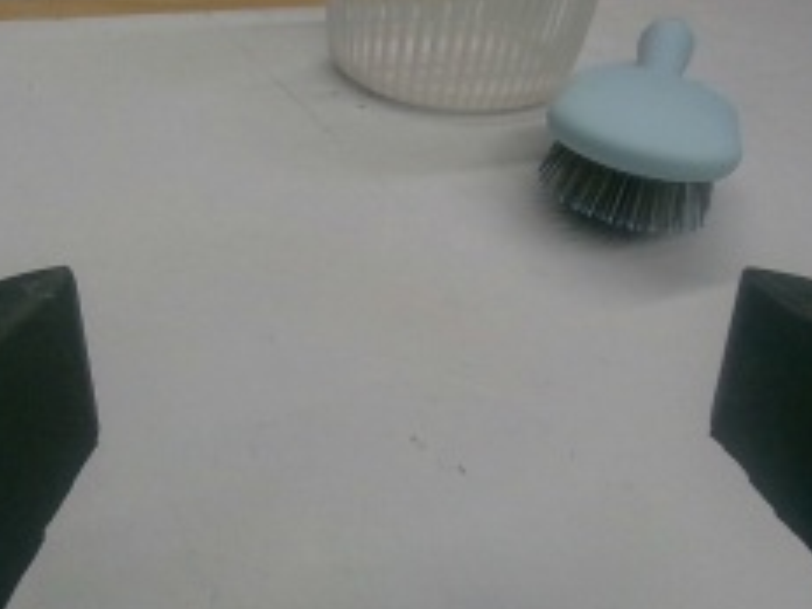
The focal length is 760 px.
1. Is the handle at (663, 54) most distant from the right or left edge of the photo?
left
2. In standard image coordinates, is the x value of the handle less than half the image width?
no
